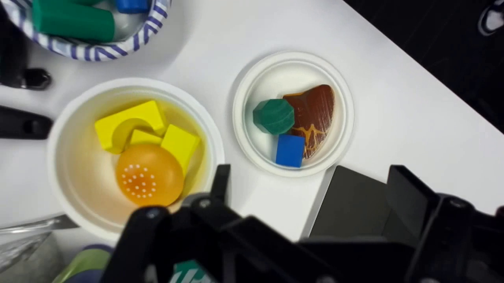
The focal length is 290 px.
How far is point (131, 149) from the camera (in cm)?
27.4
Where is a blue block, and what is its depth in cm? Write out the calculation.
Position in the image: (289, 148)
Opposite edges: (288, 166), (292, 135)
Size in the image = √((292 - 288)² + (166 - 135)²) = 31 px
Real size ≈ 3.7 cm
Distance from the camera = focal length × real size / size in the image = 290 × 3.7 / 31 = 34.6 cm
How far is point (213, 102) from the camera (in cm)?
32.8
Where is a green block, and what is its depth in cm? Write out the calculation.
Position in the image: (273, 111)
Opposite edges: (273, 99), (273, 134)
Size in the image = 134 - 99 = 35 px
Real size ≈ 3.8 cm
Distance from the camera = focal length × real size / size in the image = 290 × 3.8 / 35 = 31.5 cm
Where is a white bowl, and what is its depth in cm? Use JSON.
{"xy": [97, 205], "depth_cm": 26.7}
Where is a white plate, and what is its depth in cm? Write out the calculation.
Position in the image: (289, 72)
Opposite edges: (293, 51), (293, 177)
Size in the image = 177 - 51 = 126 px
Real size ≈ 14.7 cm
Distance from the camera = focal length × real size / size in the image = 290 × 14.7 / 126 = 33.8 cm
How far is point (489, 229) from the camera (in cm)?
11.1
